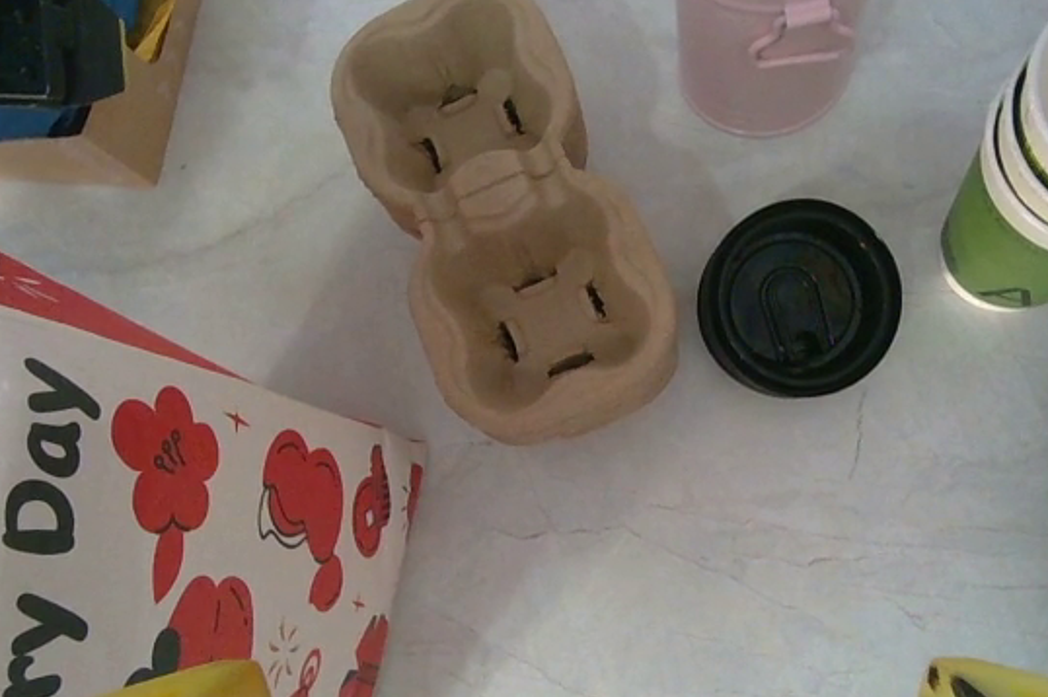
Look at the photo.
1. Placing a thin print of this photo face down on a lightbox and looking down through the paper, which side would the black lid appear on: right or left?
left
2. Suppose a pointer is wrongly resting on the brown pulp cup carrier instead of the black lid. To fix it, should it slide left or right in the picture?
right
